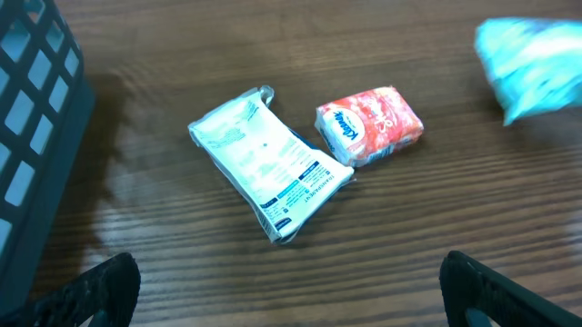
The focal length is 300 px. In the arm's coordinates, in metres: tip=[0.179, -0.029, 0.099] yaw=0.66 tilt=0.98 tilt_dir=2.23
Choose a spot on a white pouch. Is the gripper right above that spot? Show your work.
White pouch: at (285, 176)
Spot straight below the gripper: (288, 301)
Gap right in the picture: about -0.003 m
Gap up in the picture: about 0.079 m
Picture right, in the arm's axes = (cos(yaw), sin(yaw)) = (cos(0.66), sin(0.66)) = (0.790, 0.613)
Picture up, in the arm's axes = (-sin(yaw), cos(yaw)) = (-0.613, 0.790)
Move = gap right * picture right + gap up * picture up = -0.003 * (0.790, 0.613) + 0.079 * (-0.613, 0.790) = (-0.051, 0.061) m
Goal = tip + move = (0.179, -0.029) + (-0.051, 0.061) = (0.128, 0.032) m
Distance to move = sqrt((-0.051)^2 + 0.061^2) = 0.080 m
Lined up (within 0.02 m)? 0.080 >= 0.02, so no
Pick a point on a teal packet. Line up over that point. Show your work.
Teal packet: at (528, 48)
Spot straight below the gripper: (288, 301)
Gap right in the picture: about 0.190 m
Gap up in the picture: about 0.181 m
Picture right, in the arm's axes = (cos(yaw), sin(yaw)) = (cos(0.66), sin(0.66)) = (0.790, 0.613)
Picture up, in the arm's axes = (-sin(yaw), cos(yaw)) = (-0.613, 0.790)
Move = gap right * picture right + gap up * picture up = 0.190 * (0.790, 0.613) + 0.181 * (-0.613, 0.790) = (0.039, 0.259) m
Goal = tip + move = (0.179, -0.029) + (0.039, 0.259) = (0.218, 0.230) m
Distance to move = sqrt(0.039^2 + 0.259^2) = 0.262 m
Already lined up (within 0.02 m)? 0.262 >= 0.02, so no
